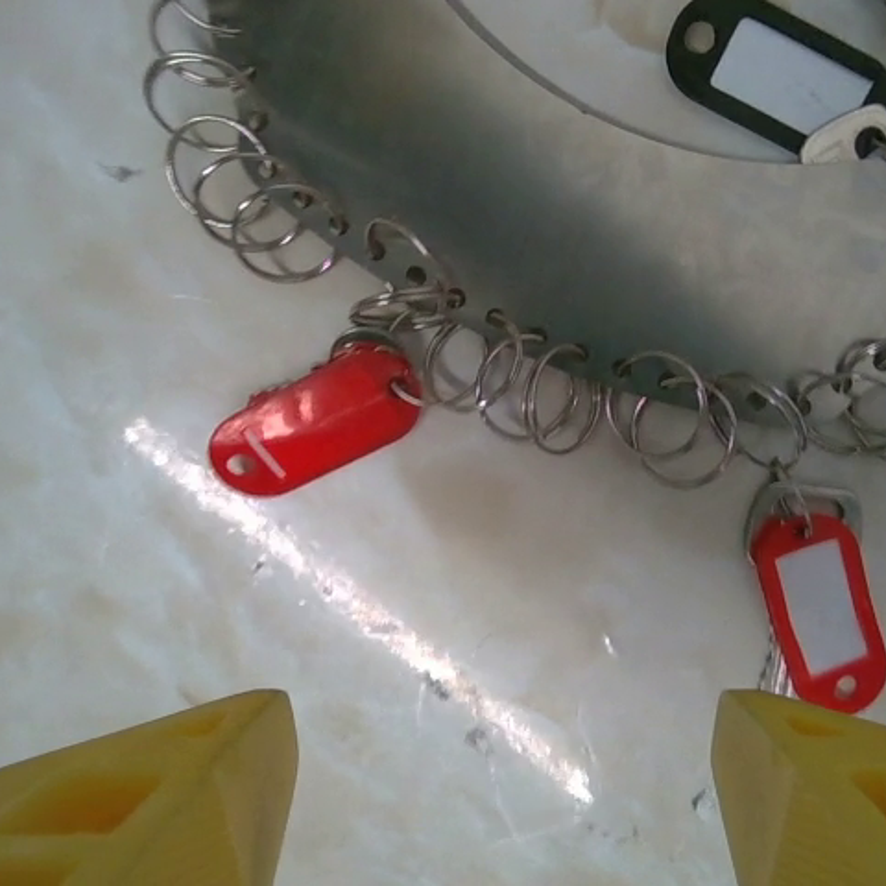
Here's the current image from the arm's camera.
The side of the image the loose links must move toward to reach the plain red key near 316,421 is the left.
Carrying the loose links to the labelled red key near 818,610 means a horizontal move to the right in the frame.
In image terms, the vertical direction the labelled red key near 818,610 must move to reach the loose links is up.
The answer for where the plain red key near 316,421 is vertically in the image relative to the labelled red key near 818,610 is up.
